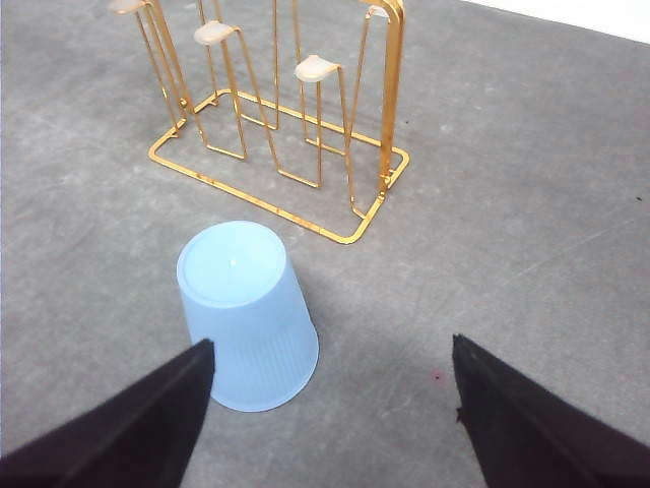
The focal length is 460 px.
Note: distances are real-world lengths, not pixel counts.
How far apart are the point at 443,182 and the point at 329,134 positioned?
125mm

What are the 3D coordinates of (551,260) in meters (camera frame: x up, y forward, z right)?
(-0.014, 0.368, 0.174)

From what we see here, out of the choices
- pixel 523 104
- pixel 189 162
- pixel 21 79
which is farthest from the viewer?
pixel 21 79

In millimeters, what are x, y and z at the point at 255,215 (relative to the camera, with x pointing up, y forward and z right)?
(24, 401, -68)

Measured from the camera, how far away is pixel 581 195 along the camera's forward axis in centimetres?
41.1

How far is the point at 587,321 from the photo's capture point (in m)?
0.34

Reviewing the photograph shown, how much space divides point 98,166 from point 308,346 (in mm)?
289

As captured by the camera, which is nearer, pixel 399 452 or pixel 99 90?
pixel 399 452

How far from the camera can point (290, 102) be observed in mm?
497

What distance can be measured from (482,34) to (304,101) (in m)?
0.26

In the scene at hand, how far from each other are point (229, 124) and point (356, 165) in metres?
0.14

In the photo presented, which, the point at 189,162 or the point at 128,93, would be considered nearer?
the point at 189,162

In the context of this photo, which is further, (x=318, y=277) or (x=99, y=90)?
(x=99, y=90)

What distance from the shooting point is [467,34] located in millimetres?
583

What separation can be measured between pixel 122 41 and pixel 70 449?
620 mm

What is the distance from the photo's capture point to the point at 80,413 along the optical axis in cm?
29.7

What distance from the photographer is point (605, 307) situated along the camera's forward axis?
342mm

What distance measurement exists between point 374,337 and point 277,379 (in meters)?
0.08

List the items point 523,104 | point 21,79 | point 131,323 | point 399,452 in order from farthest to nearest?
point 21,79, point 523,104, point 131,323, point 399,452

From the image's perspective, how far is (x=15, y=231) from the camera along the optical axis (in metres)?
0.39

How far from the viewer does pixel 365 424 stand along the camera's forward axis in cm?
29.2

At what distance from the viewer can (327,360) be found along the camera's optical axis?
318 millimetres

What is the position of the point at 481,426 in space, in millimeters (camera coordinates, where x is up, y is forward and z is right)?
(-42, 106, 34)
